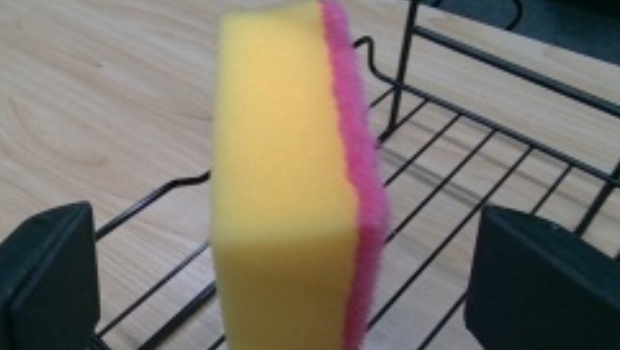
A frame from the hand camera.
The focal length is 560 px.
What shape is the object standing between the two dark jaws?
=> It is a rectangular block.
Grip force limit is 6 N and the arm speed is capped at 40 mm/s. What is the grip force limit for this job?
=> The grip force limit is 6 N.
What's the distance to the surface at x=605, y=47 from the camera position in cm?
=> 151 cm
What distance is the sponge at x=291, y=222 from the camera at in cm?
=> 9 cm
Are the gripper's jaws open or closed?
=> The gripper is open, with a wide gap between its two jaws.
Depth reading at the surface at x=11, y=24 in cm?
=> 40 cm
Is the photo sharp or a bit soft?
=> The photo is a bit soft and blurry.
How far back from the lens is the surface at x=531, y=184 in cm?
=> 29 cm
